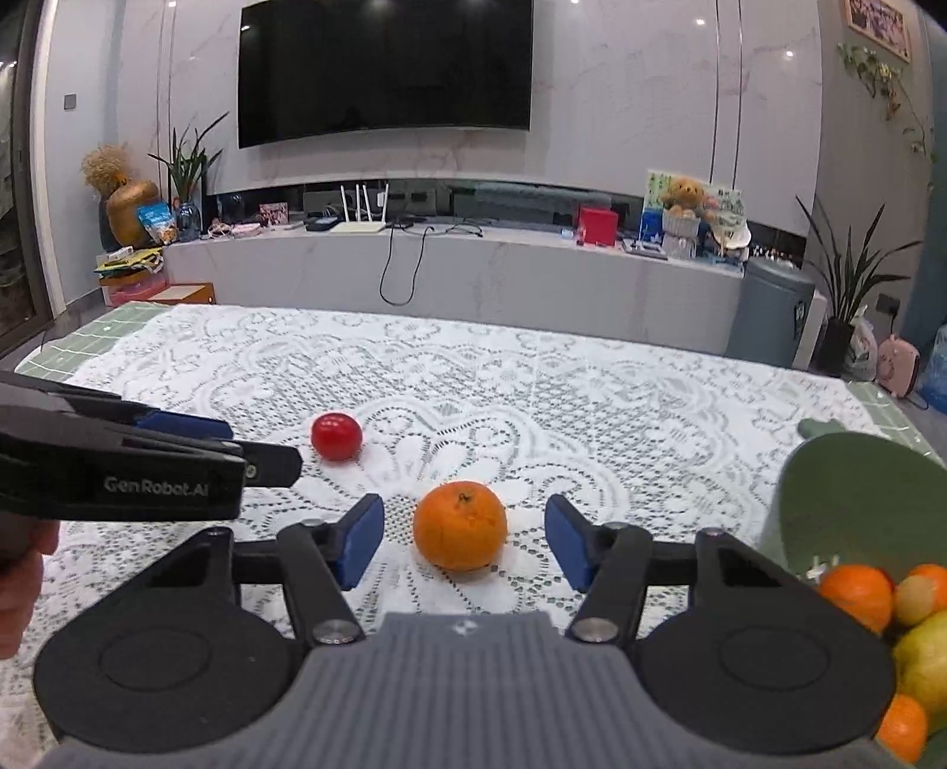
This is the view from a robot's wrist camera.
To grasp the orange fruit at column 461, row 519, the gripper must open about 4.4 cm.
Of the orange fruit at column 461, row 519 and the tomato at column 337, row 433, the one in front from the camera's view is the orange fruit.
